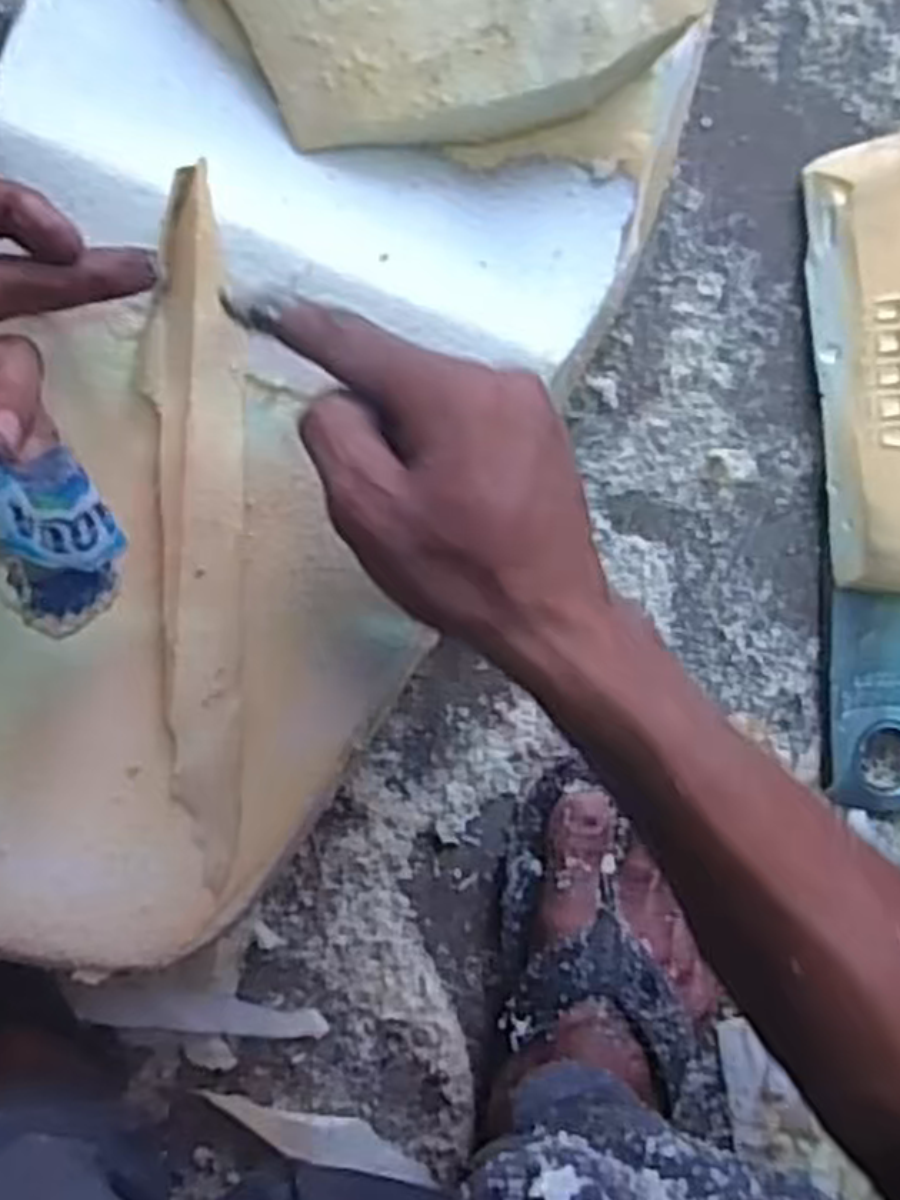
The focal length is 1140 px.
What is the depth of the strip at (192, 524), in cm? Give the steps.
Edge pixels: (206, 164), (206, 888)
Physical span ≈ 27.0 cm
Span in pixels = 888 - 164 = 724 px
Distance = focal length × physical span / span in pixels = 1140 × 27.0 / 724 = 42.5 cm
